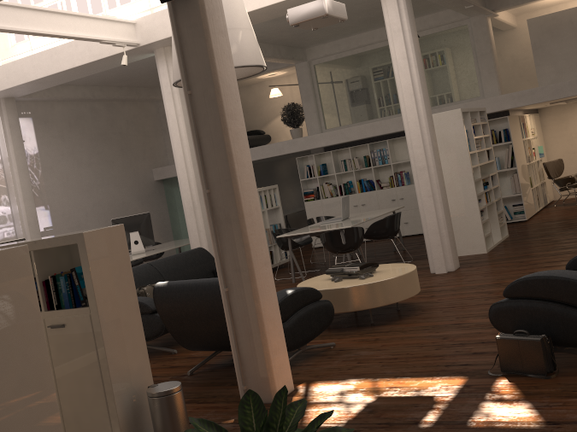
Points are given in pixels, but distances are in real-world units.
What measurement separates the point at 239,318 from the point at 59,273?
5.63 ft

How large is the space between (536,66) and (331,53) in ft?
16.8

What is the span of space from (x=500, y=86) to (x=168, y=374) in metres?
12.4

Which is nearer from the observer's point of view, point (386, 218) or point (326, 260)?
point (386, 218)

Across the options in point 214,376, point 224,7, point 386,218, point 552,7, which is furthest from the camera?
point 552,7

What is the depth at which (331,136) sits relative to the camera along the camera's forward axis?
1932 cm

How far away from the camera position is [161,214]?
22092 millimetres

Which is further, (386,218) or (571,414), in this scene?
(386,218)

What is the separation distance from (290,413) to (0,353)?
234 centimetres

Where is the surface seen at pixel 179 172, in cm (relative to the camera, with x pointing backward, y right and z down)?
(-1488, -215, -87)

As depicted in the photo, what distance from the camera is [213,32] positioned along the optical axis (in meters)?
7.02

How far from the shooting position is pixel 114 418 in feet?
21.2

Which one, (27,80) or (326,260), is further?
(326,260)

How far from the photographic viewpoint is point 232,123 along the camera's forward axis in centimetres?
709

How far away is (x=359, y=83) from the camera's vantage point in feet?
65.4

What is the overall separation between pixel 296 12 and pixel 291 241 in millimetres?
6269

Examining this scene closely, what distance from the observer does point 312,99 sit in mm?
20390

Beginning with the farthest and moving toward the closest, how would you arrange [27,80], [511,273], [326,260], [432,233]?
[326,260]
[27,80]
[432,233]
[511,273]

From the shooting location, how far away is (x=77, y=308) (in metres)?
6.50

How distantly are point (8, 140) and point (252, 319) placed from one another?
1189 cm

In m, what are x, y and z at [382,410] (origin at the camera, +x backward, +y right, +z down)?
(-6.42, 0.78, 1.62)

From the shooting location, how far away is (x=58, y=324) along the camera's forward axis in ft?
21.7

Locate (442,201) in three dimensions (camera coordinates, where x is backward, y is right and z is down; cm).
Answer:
(-1271, 255, -25)
